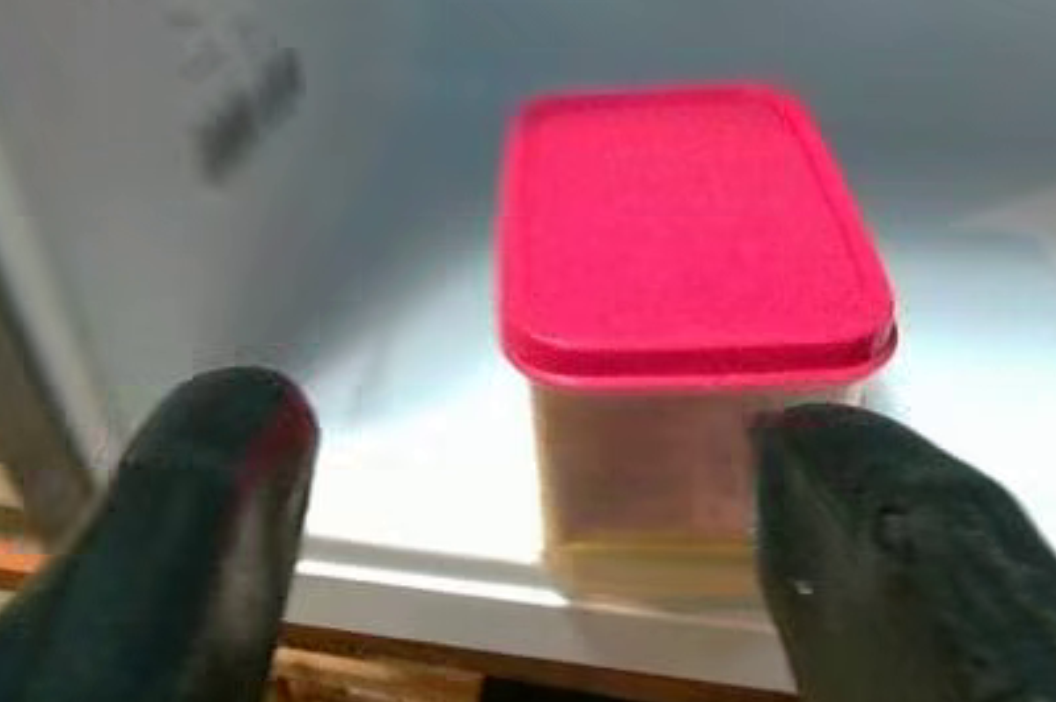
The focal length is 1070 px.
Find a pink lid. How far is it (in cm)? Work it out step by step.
Location: (685, 236)
Edge pixels: (501, 242), (867, 232)
Apparent size = sqrt((867 - 501)**2 + (242 - 232)**2) = 366 px
Actual size ~ 6.0 cm
Depth = focal length * actual size / apparent size = 1070 * 6.0 / 366 = 17.5 cm
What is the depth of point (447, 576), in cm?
20.6
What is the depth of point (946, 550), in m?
0.069
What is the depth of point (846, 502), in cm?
7.8
